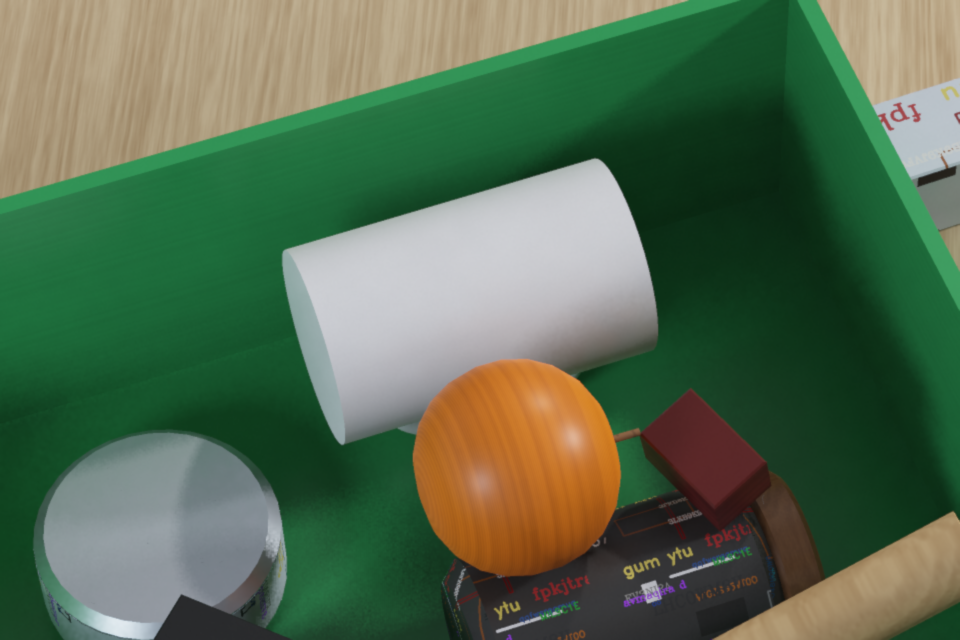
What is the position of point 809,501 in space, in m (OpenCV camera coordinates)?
(0.116, 0.064, 1.337)

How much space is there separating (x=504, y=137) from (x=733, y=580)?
190 millimetres

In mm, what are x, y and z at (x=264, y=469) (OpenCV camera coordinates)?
(-77, 53, 1352)

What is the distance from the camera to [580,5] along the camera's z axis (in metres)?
1.477

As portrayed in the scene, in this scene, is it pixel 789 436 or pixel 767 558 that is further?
pixel 789 436

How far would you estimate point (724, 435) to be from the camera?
48.77 inches

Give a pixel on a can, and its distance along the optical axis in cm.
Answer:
[158,536], 129.6 cm

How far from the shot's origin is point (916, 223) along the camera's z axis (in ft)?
4.136

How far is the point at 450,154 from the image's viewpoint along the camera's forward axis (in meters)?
1.333

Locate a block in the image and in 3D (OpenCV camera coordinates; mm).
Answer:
(705, 459), at (73, 45, 1236)

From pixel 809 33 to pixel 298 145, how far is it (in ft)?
0.594

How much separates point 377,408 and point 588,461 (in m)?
0.098

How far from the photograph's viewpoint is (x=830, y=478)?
134.3 cm

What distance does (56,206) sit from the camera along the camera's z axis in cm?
128.2

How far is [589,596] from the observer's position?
1.239 m

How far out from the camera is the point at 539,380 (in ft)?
3.982

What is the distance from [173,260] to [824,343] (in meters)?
0.239

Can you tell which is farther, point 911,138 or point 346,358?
point 911,138
